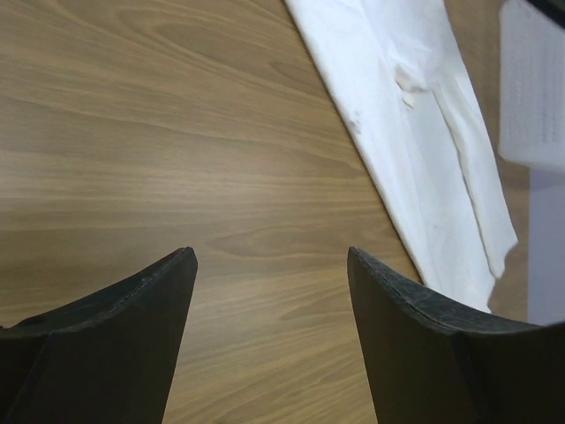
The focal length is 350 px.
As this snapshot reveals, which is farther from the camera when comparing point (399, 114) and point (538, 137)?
point (538, 137)

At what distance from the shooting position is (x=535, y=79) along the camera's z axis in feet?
1.862

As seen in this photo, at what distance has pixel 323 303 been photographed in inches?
12.89

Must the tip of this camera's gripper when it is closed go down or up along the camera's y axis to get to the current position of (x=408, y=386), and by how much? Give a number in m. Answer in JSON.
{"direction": "down", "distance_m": 0.024}

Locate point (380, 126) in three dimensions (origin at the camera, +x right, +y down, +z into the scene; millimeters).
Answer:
(103, -97, 372)

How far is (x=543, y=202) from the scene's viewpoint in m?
0.735

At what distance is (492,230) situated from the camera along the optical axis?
57.5 cm

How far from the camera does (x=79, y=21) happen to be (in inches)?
7.76

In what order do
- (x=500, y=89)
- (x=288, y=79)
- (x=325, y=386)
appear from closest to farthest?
1. (x=288, y=79)
2. (x=325, y=386)
3. (x=500, y=89)

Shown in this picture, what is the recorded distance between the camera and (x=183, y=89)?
23.7 cm

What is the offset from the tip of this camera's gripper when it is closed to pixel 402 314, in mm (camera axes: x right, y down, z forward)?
(35, 8, -64)

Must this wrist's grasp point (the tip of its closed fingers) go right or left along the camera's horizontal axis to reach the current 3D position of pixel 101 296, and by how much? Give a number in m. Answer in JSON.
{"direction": "left", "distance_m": 0.044}

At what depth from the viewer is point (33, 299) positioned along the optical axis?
7.27 inches

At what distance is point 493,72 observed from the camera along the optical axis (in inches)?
23.34

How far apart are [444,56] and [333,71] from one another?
23.1 cm

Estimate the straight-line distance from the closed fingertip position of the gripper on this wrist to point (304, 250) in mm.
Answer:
163

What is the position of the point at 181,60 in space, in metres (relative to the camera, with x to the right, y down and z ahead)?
(-0.071, -0.108, 0.236)

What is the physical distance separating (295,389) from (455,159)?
1.248ft

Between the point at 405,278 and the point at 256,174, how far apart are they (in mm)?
189

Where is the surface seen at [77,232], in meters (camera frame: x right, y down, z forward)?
(-0.120, 0.009, 0.198)

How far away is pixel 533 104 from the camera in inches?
22.08

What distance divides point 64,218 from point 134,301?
0.438 ft

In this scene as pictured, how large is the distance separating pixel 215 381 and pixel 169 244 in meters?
0.110

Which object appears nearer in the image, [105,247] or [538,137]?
[105,247]

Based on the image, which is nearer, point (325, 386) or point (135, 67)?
point (135, 67)

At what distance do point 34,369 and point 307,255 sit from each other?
0.868 feet

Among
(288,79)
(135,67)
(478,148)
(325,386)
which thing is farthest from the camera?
(478,148)
